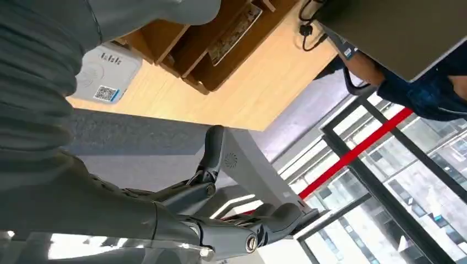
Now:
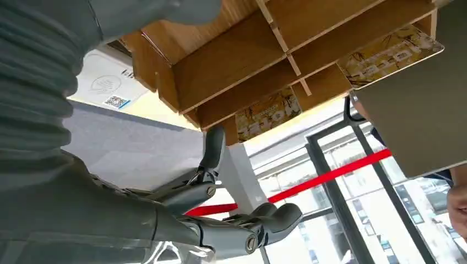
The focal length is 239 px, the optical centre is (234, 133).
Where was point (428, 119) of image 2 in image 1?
[415, 26]
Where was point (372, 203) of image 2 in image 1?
[412, 180]
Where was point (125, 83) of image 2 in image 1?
[107, 69]
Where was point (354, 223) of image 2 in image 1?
[400, 205]
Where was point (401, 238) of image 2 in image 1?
[456, 209]
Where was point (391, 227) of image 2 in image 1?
[441, 202]
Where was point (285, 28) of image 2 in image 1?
out of view
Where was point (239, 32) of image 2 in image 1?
out of view
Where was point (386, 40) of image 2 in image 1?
out of view
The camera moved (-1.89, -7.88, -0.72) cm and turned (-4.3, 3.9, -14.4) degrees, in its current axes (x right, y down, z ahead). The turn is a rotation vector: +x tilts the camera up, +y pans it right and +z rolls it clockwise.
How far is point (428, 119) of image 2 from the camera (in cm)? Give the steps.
In image 1: (415, 26)
Lens distortion: small
Without the rotation = (415, 26) rotated by (4.3, -3.9, 14.4) degrees = (418, 56)
Parallax in y = 56 - 119 = -63 px
Pixels from centre = 56 - 133 = -77 px
Depth = (focal length * move down - pixels from centre * move ahead) / parallax = (239 * (-7.88) - (-77) * (-0.72)) / (-63) = (-1883.32 - 55.44) / (-63) = -1938.76 / (-63) = 30.8 cm
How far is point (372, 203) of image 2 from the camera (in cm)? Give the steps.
In image 1: (412, 180)
Lens distortion: small
Without the rotation = (412, 180) rotated by (4.3, -3.9, 14.4) degrees = (371, 198)
Parallax in y = 198 - 203 = -5 px, too small to triangulate
Depth by eye ~ 325.5 cm
